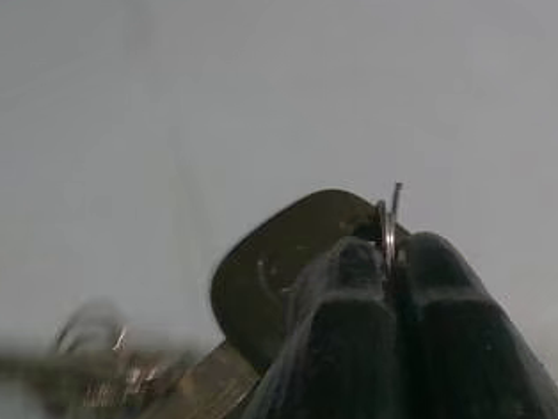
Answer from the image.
Input: Measure the straight-line distance from the surface at (258, 132) to the surface at (382, 11). Round it.
Output: 0.08 meters
Input: Measure the straight-line distance from the surface at (530, 377) to the surface at (214, 123). Round it.
Output: 0.14 meters
Input: Measure the straight-line distance from the surface at (530, 260) to the surface at (125, 288). Round it.
Output: 0.08 meters
Input: I need to know which is nearer the camera, the surface at (530, 377) or the surface at (258, 132).
Output: the surface at (530, 377)
Input: How much farther into the scene does the surface at (382, 11) lie than the surface at (125, 288)? Round it.
Output: 0.09 meters
Input: The surface at (214, 123) vs the surface at (530, 260), which is nearer the lens?
Output: the surface at (530, 260)
